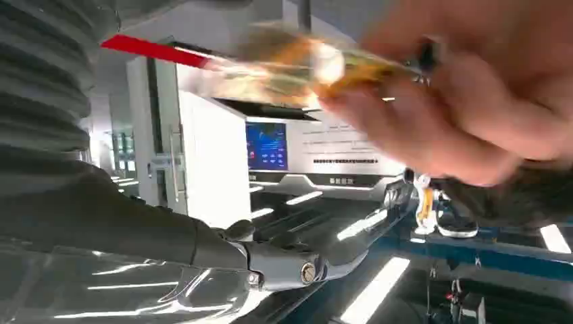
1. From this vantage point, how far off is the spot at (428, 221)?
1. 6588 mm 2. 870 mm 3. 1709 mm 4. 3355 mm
3. 1709 mm
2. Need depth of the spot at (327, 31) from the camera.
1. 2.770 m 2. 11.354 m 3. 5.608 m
1. 2.770 m
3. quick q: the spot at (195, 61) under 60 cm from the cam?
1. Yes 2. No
2. No
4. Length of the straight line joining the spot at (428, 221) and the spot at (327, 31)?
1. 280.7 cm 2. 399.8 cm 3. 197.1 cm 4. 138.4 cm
3. 197.1 cm
